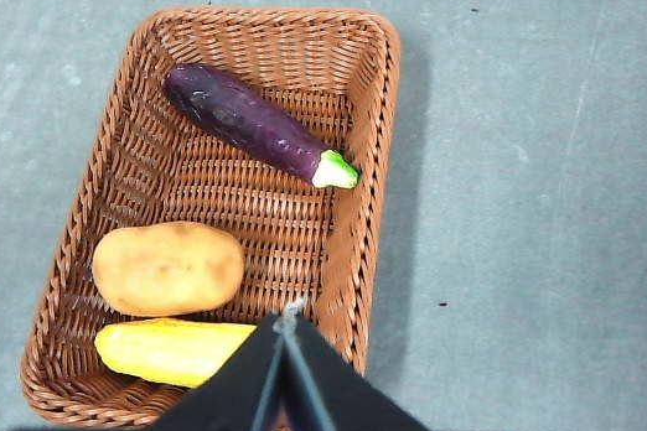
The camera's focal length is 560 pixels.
Query: Trimming the picture strip by strip from its bottom, does the orange-brown potato survive longer than the dark purple eggplant?
Result: No
Query: If arms enter from the left and right edges of the photo and the nearer arm always does the grasp, should the left arm take the orange-brown potato?
Result: Yes
Query: Rotating the picture 90 degrees counterclockwise, which would sit farther left, the orange-brown potato or the yellow corn cob?
Result: The orange-brown potato
